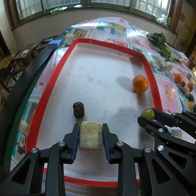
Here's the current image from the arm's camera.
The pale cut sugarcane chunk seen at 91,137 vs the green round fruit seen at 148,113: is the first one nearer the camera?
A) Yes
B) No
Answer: A)
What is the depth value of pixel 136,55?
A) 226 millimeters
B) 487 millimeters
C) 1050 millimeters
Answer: A)
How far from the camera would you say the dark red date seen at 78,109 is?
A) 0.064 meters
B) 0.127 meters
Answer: B)
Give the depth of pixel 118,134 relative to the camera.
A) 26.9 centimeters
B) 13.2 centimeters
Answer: B)
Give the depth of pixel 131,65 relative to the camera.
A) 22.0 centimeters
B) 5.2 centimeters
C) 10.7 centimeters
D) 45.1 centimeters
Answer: A)
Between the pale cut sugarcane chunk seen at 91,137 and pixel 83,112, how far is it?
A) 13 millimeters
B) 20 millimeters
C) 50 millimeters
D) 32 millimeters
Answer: C)
